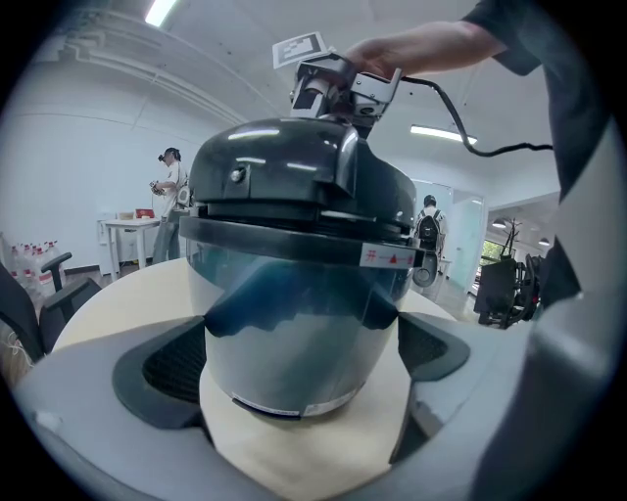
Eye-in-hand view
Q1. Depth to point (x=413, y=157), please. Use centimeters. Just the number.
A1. 298.0

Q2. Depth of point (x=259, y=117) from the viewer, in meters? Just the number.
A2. 2.887

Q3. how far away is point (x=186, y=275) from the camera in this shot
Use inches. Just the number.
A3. 15.4

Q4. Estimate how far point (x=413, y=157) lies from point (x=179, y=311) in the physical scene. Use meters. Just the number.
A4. 4.715

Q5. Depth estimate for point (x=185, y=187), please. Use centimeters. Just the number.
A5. 130.2

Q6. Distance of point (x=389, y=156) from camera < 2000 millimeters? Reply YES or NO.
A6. NO

